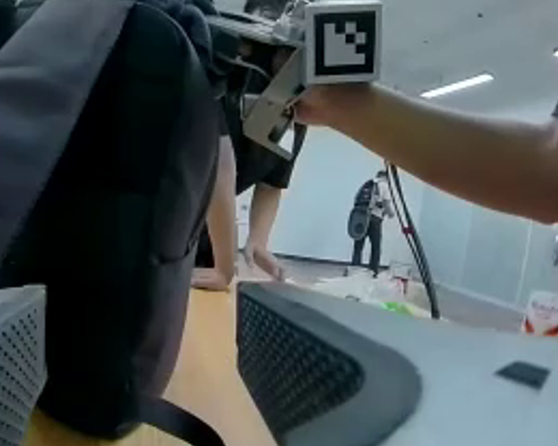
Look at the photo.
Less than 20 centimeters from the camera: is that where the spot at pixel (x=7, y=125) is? yes
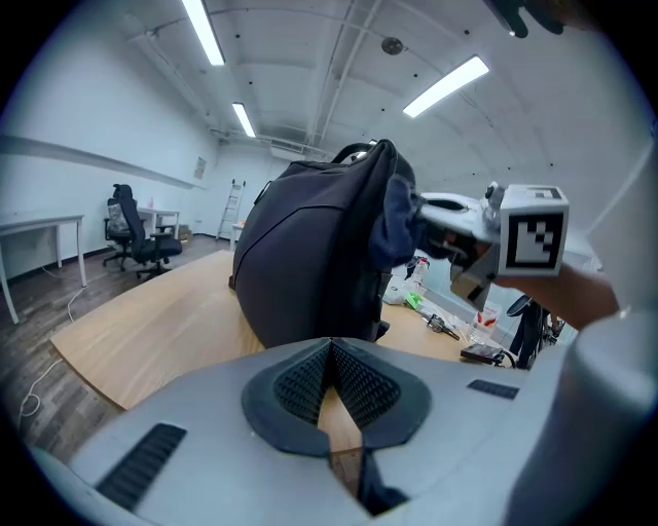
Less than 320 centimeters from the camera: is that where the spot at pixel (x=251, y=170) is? no
